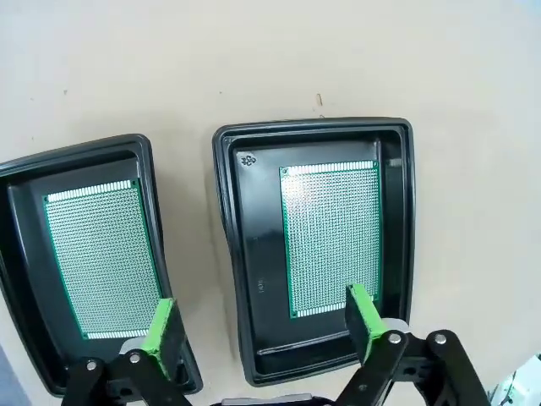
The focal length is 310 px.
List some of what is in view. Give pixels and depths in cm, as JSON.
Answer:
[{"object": "flat green circuit board", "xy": [331, 238], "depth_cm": 23.1}]

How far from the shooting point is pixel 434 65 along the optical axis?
232 millimetres

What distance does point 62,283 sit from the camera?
190 millimetres

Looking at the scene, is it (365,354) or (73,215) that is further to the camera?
(73,215)

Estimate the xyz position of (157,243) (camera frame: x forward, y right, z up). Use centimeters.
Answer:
(17.5, -6.8, -2.2)

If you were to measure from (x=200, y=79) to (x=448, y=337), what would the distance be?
20.4cm

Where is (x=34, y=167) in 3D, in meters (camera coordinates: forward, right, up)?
(0.151, -0.148, 0.025)

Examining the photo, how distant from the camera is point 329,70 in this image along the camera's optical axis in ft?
0.70

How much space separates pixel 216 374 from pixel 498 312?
348 millimetres

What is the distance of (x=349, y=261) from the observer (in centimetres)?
23.7

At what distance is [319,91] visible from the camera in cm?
21.4

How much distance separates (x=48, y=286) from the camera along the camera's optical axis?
0.614 feet

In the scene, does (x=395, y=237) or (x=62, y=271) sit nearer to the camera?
(x=62, y=271)

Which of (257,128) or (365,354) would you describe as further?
(257,128)

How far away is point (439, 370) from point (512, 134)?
12.64 inches

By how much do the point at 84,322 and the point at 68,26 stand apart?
0.23 m

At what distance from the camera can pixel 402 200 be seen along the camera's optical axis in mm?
220

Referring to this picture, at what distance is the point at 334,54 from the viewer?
0.694ft
